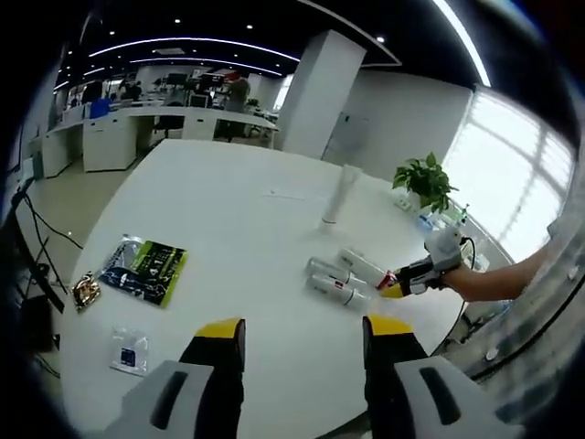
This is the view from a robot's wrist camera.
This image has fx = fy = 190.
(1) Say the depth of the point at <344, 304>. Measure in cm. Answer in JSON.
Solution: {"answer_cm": 32.5}
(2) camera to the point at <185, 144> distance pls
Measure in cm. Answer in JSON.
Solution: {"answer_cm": 74.7}
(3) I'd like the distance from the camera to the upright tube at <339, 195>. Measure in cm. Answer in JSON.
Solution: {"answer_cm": 44.4}
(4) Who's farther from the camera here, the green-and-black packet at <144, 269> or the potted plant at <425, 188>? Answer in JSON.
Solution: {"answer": "potted plant"}
